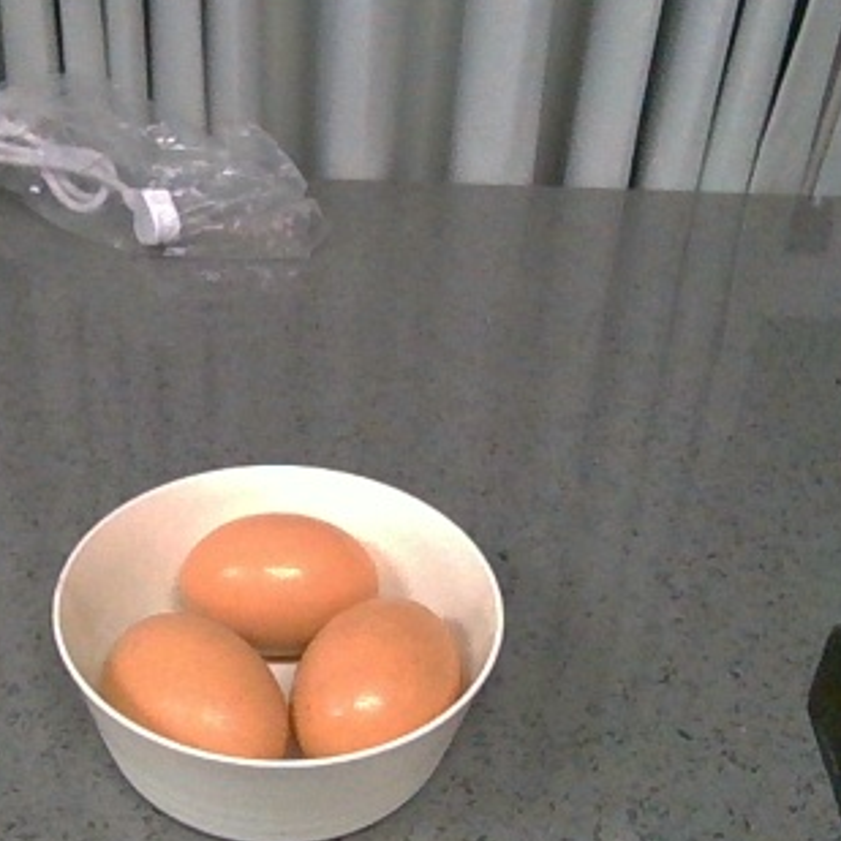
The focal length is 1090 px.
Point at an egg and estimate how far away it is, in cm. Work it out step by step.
Pixel: (379, 673)
Edge pixels: (291, 700), (457, 645)
Size in the image = √((457 − 291)² + (700 − 645)²) = 175 px
True size ≈ 4.5 cm
Distance = focal length × true size ÷ size in the image = 1090 × 4.5 ÷ 175 = 28.0 cm
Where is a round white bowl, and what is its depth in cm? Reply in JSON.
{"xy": [118, 578], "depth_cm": 31.7}
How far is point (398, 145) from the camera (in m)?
0.759
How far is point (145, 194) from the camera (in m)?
0.622
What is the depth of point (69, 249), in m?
0.635
